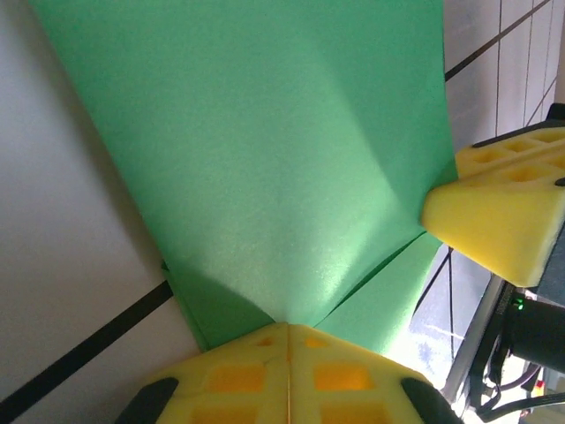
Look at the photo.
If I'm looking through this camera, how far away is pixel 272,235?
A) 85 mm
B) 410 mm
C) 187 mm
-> A
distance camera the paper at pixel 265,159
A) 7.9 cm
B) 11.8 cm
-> A
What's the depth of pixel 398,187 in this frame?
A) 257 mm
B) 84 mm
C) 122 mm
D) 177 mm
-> C
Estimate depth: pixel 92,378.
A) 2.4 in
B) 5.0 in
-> A
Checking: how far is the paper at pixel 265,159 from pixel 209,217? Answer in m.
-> 0.018 m
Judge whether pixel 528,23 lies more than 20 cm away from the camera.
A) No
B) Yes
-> B
